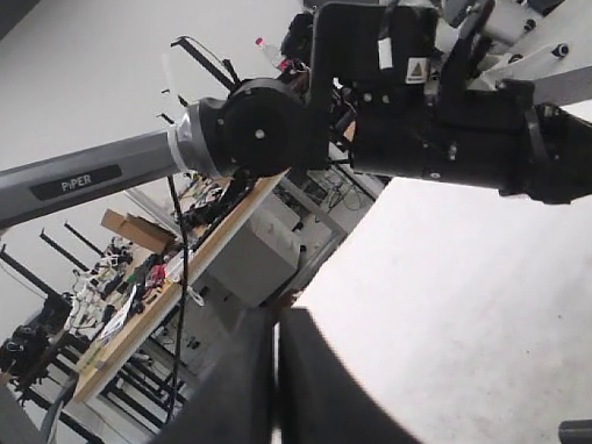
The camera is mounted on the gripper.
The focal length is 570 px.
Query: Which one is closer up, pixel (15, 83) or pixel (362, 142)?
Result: pixel (362, 142)
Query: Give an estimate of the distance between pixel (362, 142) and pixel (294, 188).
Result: 2.93 metres
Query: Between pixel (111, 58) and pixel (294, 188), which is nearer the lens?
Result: pixel (294, 188)
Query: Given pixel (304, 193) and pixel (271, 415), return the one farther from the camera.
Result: pixel (304, 193)
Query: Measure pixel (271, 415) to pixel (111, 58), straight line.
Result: 5.35 metres
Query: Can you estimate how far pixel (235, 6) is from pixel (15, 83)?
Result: 2.05 metres
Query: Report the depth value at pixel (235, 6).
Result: 5.07 metres
